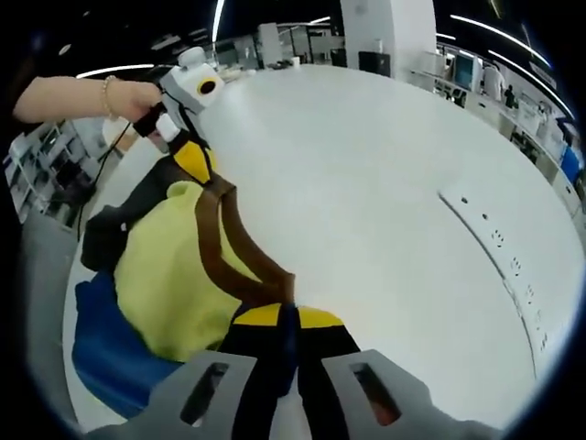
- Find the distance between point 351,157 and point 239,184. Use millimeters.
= 141
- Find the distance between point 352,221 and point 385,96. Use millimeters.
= 476
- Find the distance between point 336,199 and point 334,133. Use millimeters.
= 149
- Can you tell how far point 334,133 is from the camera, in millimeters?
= 275
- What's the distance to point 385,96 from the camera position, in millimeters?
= 411
